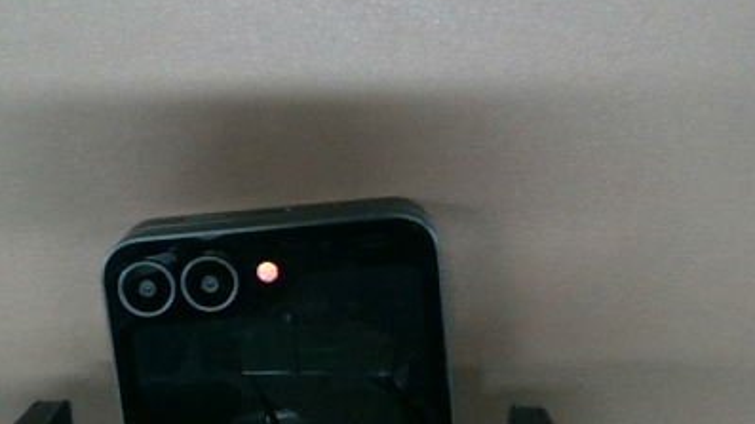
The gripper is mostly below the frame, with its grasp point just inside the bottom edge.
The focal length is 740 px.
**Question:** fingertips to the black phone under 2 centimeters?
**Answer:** No.

